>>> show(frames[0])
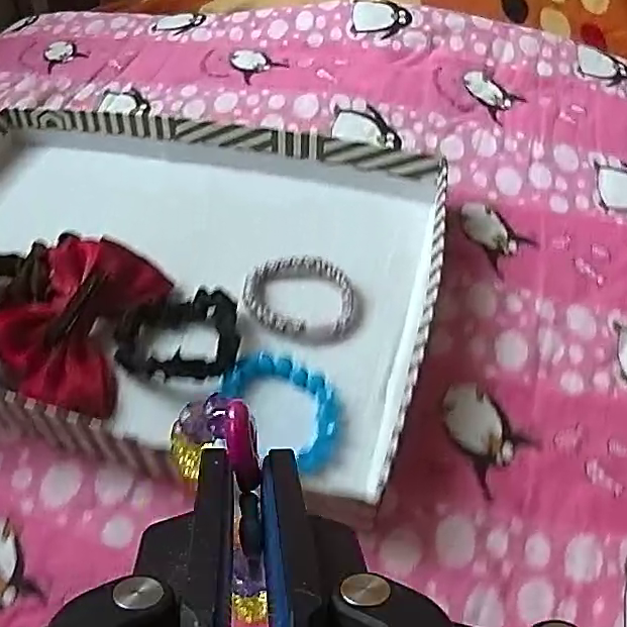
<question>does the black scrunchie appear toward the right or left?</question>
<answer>left</answer>
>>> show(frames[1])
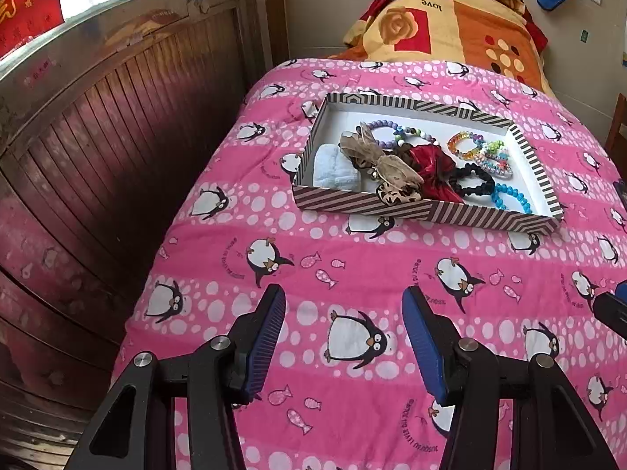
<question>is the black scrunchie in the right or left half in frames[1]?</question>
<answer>right</answer>
